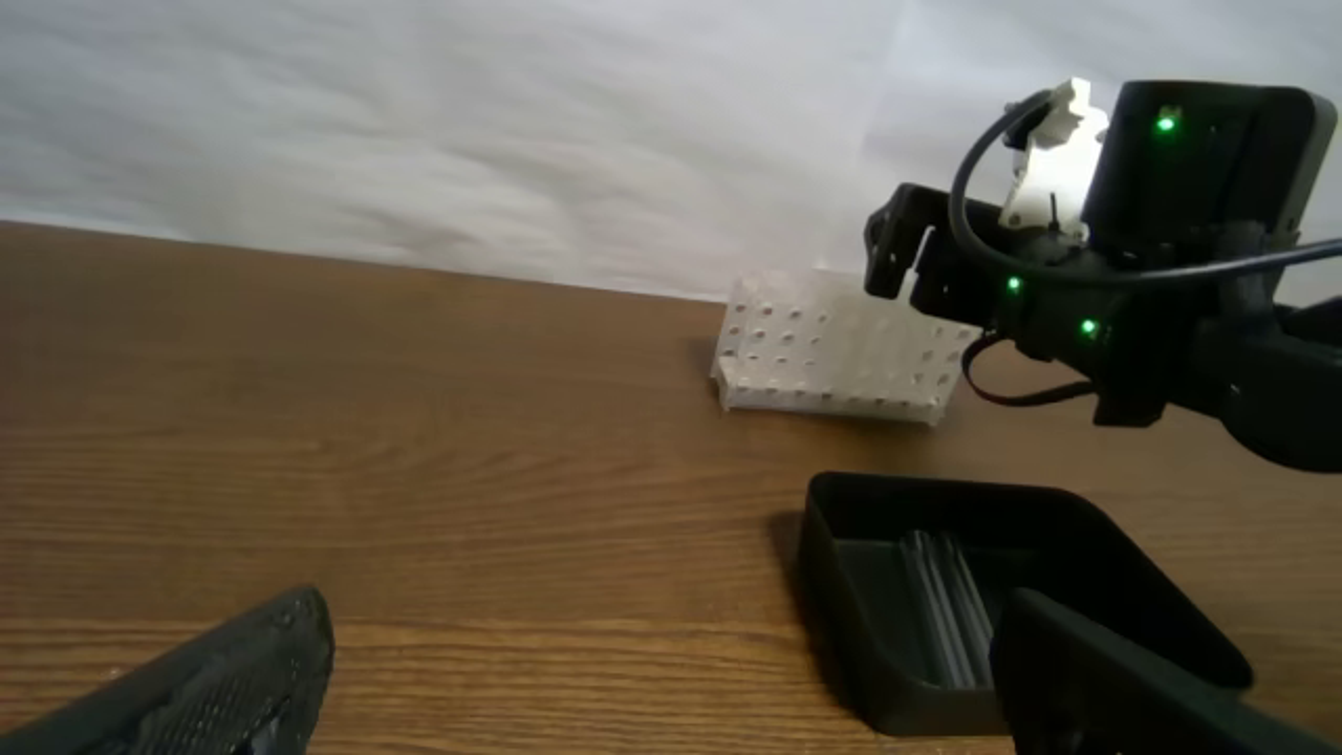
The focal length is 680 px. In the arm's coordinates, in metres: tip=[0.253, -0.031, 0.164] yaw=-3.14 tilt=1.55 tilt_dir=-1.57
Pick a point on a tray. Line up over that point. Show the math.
Tray: pixel (955, 498)
Spot straight below the gripper: below the image
Gap right in the image ≈ 0.182 m
Gap up in the image ≈ 0.251 m
Image right, in the arm's axes = (cos(yaw), sin(yaw)) = (cos(-3.14), sin(-3.14)) = (-1.000, -0.002)
Image up, in the arm's axes = (-sin(yaw), cos(yaw)) = (0.002, -1.000)
Move = gap right × image right + gap up × image up = 0.182 × (-1.000, -0.002) + 0.251 × (0.002, -1.000) = (-0.181, -0.251) m
New position = tip + move = (0.253, -0.031) + (-0.181, -0.251) = (0.072, -0.282) m
Length of the move = √((-0.181)² + (-0.251)²) = 0.309 m
Lined up before the move (within 0.02 m)? 0.309 ≥ 0.02, so no
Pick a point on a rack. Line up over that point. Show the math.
Rack: pixel (833, 361)
Spot straight below the gripper: below the image
Gap right in the image ≈ 0.132 m
Gap up in the image ≈ 0.389 m
Image right, in the arm's axes = (cos(yaw), sin(yaw)) = (cos(-3.14), sin(-3.14)) = (-1.000, -0.002)
Image up, in the arm's axes = (-sin(yaw), cos(yaw)) = (0.002, -1.000)
Move = gap right × image right + gap up × image up = 0.132 × (-1.000, -0.002) + 0.389 × (0.002, -1.000) = (-0.131, -0.389) m
New position = tip + move = (0.253, -0.031) + (-0.131, -0.389) = (0.122, -0.420) m
Length of the move = √((-0.131)² + (-0.389)²) = 0.410 m
Lined up before the move (within 0.02 m)? 0.410 ≥ 0.02, so no
